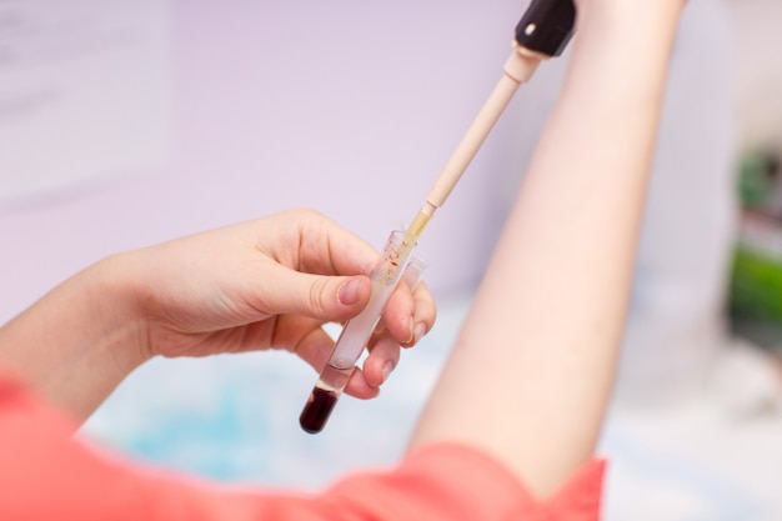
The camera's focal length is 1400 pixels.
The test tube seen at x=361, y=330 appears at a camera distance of 608mm.
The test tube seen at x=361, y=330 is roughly 11mm across.
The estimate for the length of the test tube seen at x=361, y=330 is 93mm.
